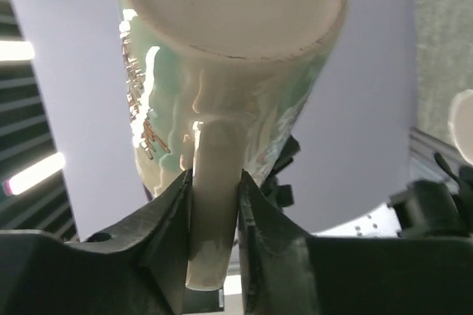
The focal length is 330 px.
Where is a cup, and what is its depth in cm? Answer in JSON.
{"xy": [467, 105], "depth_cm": 35.9}
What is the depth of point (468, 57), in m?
0.508
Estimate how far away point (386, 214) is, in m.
0.489
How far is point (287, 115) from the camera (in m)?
0.141
